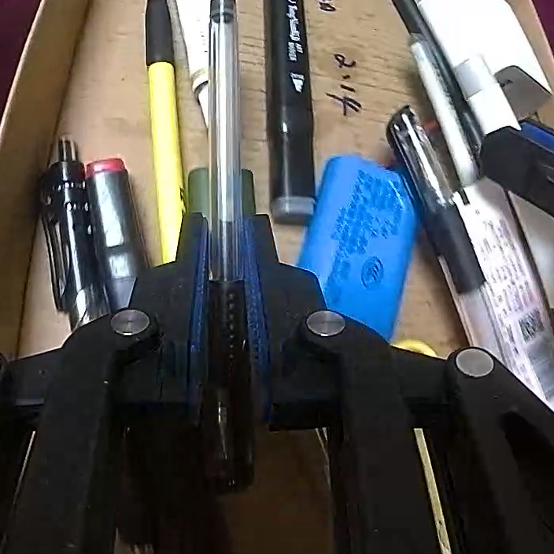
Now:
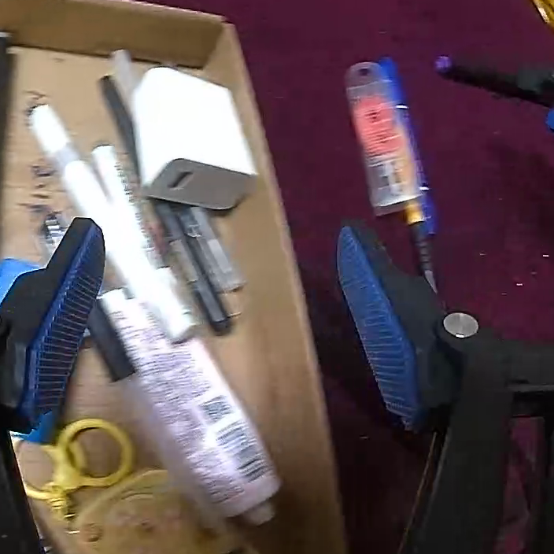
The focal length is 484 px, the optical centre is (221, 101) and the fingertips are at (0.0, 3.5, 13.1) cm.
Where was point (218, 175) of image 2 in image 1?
[532, 88]
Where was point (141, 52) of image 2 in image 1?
out of view
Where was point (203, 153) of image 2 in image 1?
[523, 65]
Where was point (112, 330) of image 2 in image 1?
[466, 238]
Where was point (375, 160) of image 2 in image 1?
out of view
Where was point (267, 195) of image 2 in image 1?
out of view
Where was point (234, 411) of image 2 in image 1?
[544, 328]
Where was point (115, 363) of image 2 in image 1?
[466, 273]
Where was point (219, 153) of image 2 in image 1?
[530, 67]
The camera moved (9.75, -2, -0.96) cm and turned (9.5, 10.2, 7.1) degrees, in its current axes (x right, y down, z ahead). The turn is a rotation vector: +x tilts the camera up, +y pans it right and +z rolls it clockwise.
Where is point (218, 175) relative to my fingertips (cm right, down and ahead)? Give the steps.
Same point in image 1: (532, 88)
Lens distortion: too large to triangulate
Depth by eye ≈ 20.4 cm
Right of the camera = (x - centre x) × depth / focal length = (218 - 221) × 20.4 / 484 = -0.1 cm
Down from the camera = (y - centre y) × depth / focal length = (175 - 101) × 20.4 / 484 = 3.1 cm
Offset = (right, down, depth) - fingertips = (-0.1, 3.1, 20.4) - (0.0, 3.5, 13.1) = (-0.1, -0.4, 7.3) cm
Would closing now pinch that exact spot? no
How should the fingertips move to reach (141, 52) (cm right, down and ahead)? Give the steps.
Same point in image 1: out of view, so can't triangulate
Depth by eye ≈ 27.0 cm
Right of the camera = (x - centre x) × depth / focal length = (141 - 221) × 27.0 / 484 = -4.5 cm
Down from the camera = (y - centre y) × depth / focal length = (52 - 101) × 27.0 / 484 = -2.7 cm
Offset = (right, down, depth) - fingertips = (-4.5, -2.7, 27.0) - (0.0, 3.5, 13.1) = (-4.5, -6.2, 13.9) cm
Would closing now pinch that exact spot? no
